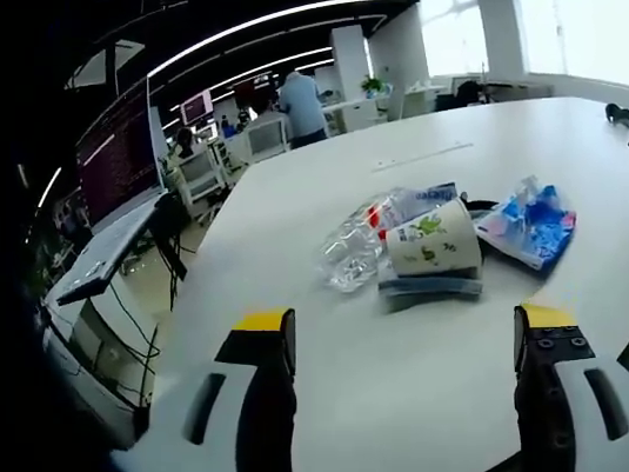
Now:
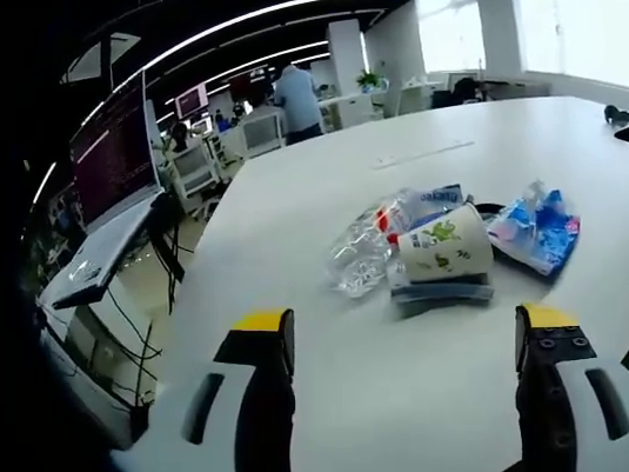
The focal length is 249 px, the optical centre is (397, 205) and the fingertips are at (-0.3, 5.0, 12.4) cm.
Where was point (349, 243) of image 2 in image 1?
[340, 238]
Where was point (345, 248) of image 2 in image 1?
[335, 244]
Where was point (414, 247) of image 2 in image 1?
[401, 241]
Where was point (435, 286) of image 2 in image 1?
[423, 280]
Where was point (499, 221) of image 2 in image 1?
[490, 217]
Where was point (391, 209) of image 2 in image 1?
[383, 206]
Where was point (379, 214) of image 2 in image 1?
[370, 211]
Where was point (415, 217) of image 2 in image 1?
[408, 214]
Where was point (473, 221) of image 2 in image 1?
[460, 215]
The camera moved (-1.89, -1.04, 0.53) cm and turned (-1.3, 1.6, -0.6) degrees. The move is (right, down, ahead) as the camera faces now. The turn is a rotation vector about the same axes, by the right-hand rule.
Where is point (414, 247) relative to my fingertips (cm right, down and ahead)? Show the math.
Match in image 1: (401, 241)
Lens distortion: small
Without the rotation = (401, 241) rotated by (1.3, -1.6, 0.6) degrees = (394, 235)
Disparity in x = 394 - 414 = -20 px
Pixels from centre = 394 - 397 = -3 px
Depth = (focal length × move right - pixels from centre × move ahead) / disparity = (249 × (-1.89) - (-3) × 0.53) / (-20) = (-470.61 - (-1.59)) / (-20) = -469.02 / (-20) = 23.5 cm
Right of the camera = (x - centre x) × depth / focal length = (414 - 397) × 23.5 / 249 = 1.6 cm
Down from the camera = (y - centre y) × depth / focal length = (247 - 205) × 23.5 / 249 = 4.0 cm
Offset = (right, down, depth) - fingertips = (1.6, 4.0, 23.5) - (-0.3, 5.0, 12.4) = (1.9, -1.0, 11.1) cm
Would closing now pinch that exact spot? no
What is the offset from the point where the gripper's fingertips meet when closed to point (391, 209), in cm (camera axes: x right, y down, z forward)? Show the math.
Match in image 1: (383, 206)
Lens distortion: small
Without the rotation = (383, 206) rotated by (1.3, -1.6, 0.6) degrees = (376, 200)
Disparity in x = 376 - 391 = -15 px
Pixels from centre = 376 - 397 = -21 px
Depth = (focal length × move right - pixels from centre × move ahead) / disparity = (249 × (-1.89) - (-21) × 0.53) / (-15) = (-470.61 - (-11.13)) / (-15) = -459.48 / (-15) = 30.6 cm
Right of the camera = (x - centre x) × depth / focal length = (391 - 397) × 30.6 / 249 = -0.7 cm
Down from the camera = (y - centre y) × depth / focal length = (209 - 205) × 30.6 / 249 = 0.5 cm
Offset = (right, down, depth) - fingertips = (-0.7, 0.5, 30.6) - (-0.3, 5.0, 12.4) = (-0.4, -4.5, 18.2) cm
Would closing now pinch that exact spot? no
